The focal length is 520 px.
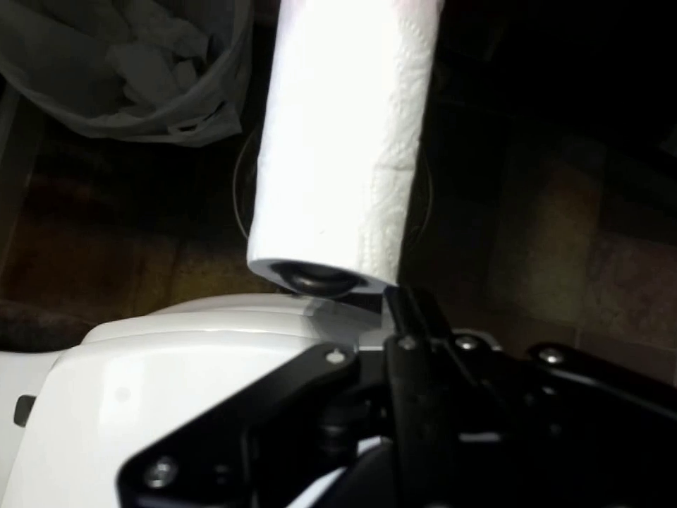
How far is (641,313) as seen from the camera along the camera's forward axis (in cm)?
79.7

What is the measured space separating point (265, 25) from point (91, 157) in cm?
34.1

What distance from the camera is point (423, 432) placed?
8.9 cm

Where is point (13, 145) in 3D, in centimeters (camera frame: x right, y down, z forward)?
(-46.5, -15.5, 72.5)

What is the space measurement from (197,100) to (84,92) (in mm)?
205

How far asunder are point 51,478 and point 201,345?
0.14 meters

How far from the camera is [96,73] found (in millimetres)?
652

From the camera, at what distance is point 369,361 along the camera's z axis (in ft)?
0.42

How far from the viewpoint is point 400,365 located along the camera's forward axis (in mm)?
116

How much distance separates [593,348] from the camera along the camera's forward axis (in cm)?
78.2

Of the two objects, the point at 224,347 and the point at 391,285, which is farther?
the point at 224,347

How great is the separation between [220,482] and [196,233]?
70.9 centimetres

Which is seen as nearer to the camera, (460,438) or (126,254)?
(460,438)

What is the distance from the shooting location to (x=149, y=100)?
0.68 m

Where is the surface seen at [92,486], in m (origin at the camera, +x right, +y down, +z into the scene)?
(-0.168, 0.159, 0.345)

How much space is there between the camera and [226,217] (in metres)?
0.77

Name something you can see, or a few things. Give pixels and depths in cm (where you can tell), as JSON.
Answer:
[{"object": "tissue holder", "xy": [317, 278]}, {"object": "white plastic bag", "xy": [39, 78], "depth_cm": 54.7}]

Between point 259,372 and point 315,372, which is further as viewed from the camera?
point 259,372
